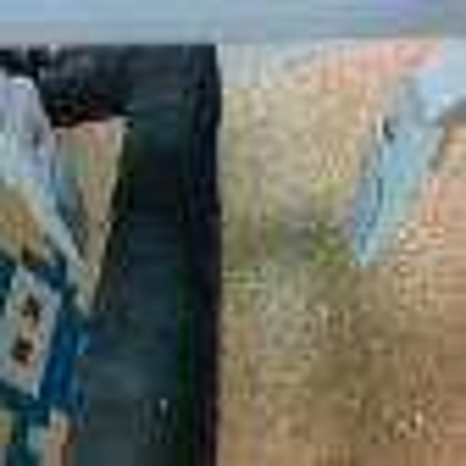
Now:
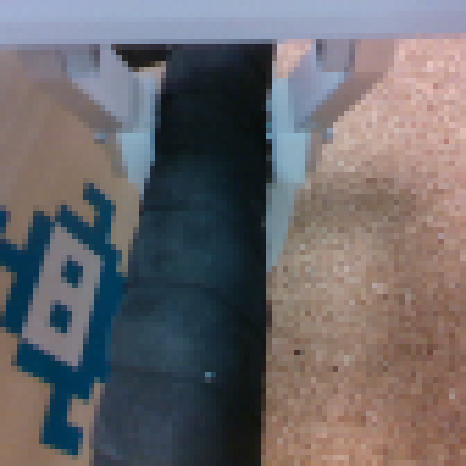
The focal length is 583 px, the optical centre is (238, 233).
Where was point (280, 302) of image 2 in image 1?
[231, 326]
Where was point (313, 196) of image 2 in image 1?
[259, 229]
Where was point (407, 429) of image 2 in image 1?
[348, 441]
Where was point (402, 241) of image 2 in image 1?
[340, 269]
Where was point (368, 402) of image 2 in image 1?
[314, 416]
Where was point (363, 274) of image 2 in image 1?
[306, 300]
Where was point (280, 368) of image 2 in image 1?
[232, 389]
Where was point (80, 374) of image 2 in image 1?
[40, 403]
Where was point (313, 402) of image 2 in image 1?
[263, 421]
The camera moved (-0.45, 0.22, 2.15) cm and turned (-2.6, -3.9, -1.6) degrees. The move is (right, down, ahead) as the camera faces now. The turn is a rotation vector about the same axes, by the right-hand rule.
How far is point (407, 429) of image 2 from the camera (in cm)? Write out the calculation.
Match in image 1: (348, 441)
Lens distortion: small
With the camera's turn undone = (348, 441) rotated by (2.6, 3.9, 1.6) degrees = (382, 418)
Shift in x = 382 - 407 = -25 px
Pixels from centre = 382 - 238 = 144 px
Depth = (focal length * move right - pixels from centre * move ahead) / shift = (583 * (-0.45) - 144 * 2.15) / (-25) = (-262.35 - 309.6) / (-25) = -571.95 / (-25) = 22.9 cm
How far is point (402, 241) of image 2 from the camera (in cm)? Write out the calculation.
Match in image 1: (340, 269)
Lens distortion: small
With the camera's turn undone = (340, 269) rotated by (2.6, 3.9, 1.6) degrees = (381, 246)
Shift in x = 381 - 402 = -21 px
Pixels from centre = 381 - 238 = 143 px
Depth = (focal length * move right - pixels from centre * move ahead) / shift = (583 * (-0.45) - 143 * 2.15) / (-21) = (-262.35 - 307.45) / (-21) = -569.8 / (-21) = 27.1 cm
